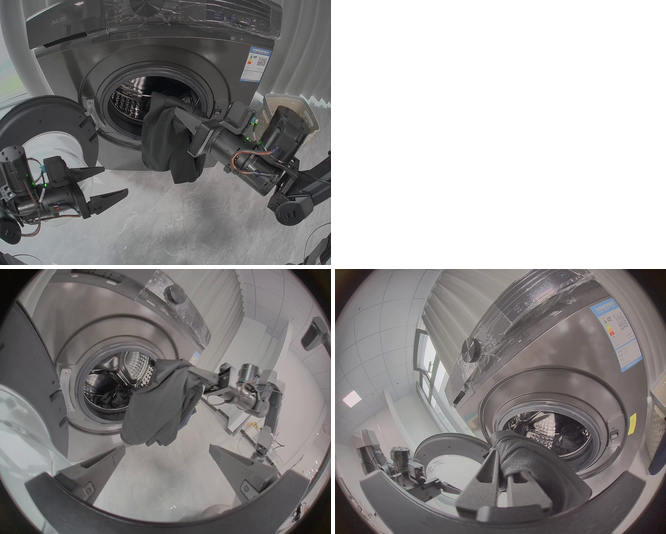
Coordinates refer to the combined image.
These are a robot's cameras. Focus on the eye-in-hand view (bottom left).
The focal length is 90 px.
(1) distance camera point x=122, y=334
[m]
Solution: 0.169
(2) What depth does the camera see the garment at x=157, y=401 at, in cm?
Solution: 18.8
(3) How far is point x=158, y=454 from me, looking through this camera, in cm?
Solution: 58.8
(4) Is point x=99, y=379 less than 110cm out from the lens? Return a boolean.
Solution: True
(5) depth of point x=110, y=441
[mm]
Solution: 390
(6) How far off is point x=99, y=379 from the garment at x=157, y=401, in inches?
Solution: 18.7
